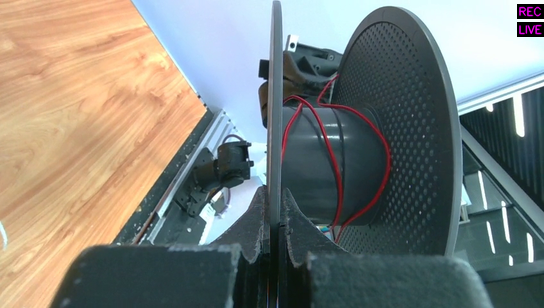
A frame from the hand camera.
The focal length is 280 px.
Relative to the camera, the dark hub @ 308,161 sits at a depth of 15 centimeters.
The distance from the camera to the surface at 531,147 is 336 centimeters.
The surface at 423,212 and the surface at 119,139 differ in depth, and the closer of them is the surface at 423,212.
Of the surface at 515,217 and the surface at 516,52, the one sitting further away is the surface at 515,217.
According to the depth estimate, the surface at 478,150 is 443 centimeters from the camera.
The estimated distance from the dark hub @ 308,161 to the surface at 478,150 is 536 centimeters.
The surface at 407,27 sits 13 centimeters from the camera.
